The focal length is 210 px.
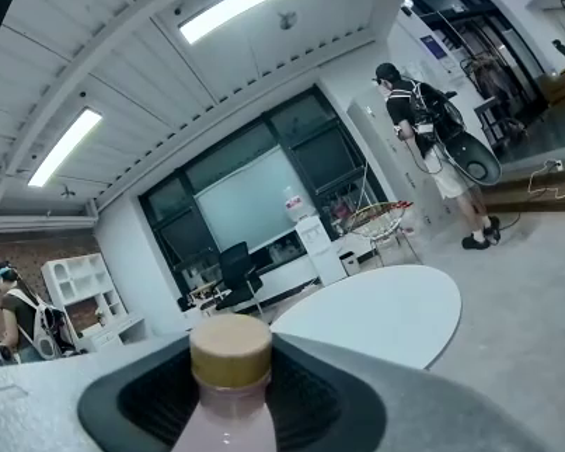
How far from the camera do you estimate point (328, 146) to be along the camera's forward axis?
122.13 inches

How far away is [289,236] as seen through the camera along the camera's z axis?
10.472 feet

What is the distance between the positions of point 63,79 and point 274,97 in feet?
8.590

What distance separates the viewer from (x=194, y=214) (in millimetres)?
3176

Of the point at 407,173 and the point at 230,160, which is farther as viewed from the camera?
the point at 230,160

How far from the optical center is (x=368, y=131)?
2479mm

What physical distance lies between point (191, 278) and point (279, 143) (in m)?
2.630

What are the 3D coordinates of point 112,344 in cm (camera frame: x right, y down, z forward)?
(-210.9, 156.4, 195.0)

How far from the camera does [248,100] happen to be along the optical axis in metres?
2.725

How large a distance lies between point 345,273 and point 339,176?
141.3 cm

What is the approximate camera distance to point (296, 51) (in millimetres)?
2502

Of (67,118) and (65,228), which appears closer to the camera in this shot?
(67,118)

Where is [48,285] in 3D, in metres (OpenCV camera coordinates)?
(-3.106, 0.829, 1.730)

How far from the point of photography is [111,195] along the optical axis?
2.858m

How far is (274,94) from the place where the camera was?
2823 millimetres

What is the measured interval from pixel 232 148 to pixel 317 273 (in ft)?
7.527

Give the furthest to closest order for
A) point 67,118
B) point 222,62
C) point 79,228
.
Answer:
1. point 79,228
2. point 222,62
3. point 67,118

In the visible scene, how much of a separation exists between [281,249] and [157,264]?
1.980 m

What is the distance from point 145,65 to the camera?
147.1cm

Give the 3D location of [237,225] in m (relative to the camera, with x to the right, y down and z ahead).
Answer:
(-0.688, -0.012, 3.213)

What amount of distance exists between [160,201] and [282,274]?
8.032ft

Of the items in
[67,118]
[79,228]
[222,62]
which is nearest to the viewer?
[67,118]

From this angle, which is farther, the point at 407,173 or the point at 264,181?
the point at 264,181
